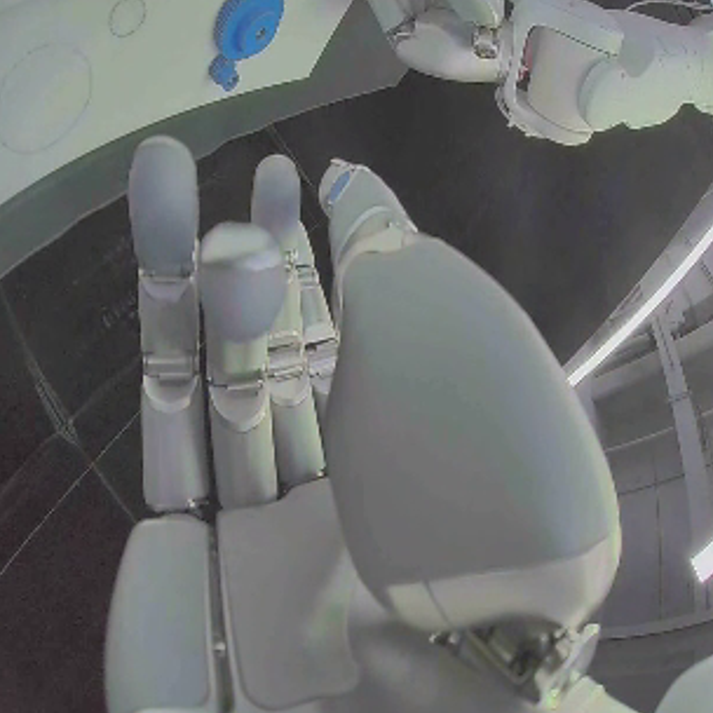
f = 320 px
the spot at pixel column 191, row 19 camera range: 14.8 cm
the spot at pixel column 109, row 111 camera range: 15.4 cm
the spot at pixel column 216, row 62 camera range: 19.6 cm
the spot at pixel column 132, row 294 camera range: 63.3 cm
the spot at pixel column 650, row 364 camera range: 175.3 cm
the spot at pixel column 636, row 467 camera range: 175.7 cm
